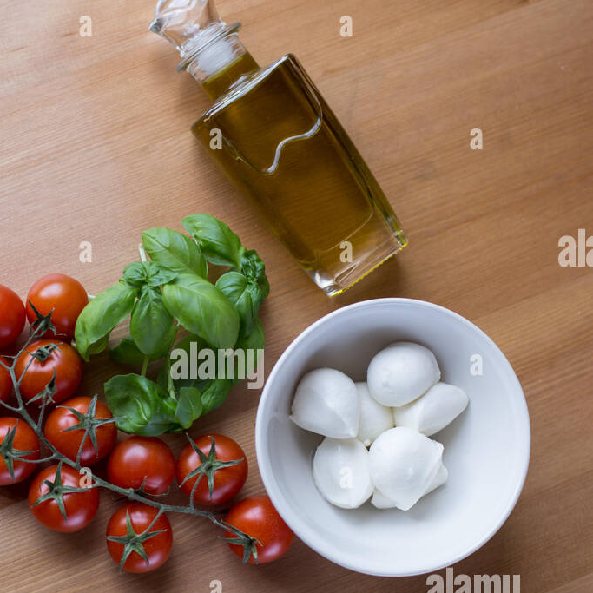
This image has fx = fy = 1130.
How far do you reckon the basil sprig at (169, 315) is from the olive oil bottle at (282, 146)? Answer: ~109mm
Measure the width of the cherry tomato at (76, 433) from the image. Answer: ~34mm
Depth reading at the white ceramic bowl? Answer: ~559mm
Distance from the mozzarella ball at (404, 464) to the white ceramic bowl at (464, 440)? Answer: ~40mm
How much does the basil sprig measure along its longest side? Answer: ~115mm
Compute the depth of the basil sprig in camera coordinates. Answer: ~554mm
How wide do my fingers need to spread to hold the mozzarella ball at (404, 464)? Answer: ~40mm
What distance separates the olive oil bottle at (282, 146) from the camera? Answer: ~582mm
